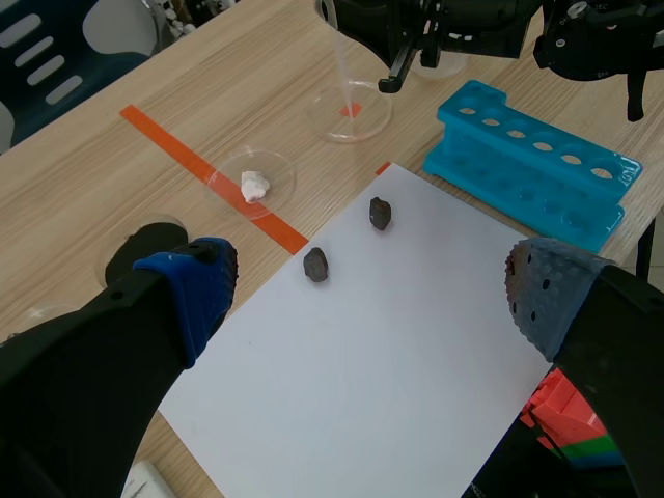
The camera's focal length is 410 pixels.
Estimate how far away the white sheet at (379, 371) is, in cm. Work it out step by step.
Physical size ~ 21.0 cm
Edges: (280, 269), (476, 471)
Apparent size = sqrt((476 - 280)**2 + (471 - 269)**2) = 281 px
Depth = focal length * physical size / apparent size = 410 * 21.0 / 281 = 30.6 cm
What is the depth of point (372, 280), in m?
0.339
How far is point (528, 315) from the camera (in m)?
0.108
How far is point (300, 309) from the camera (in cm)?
33.4
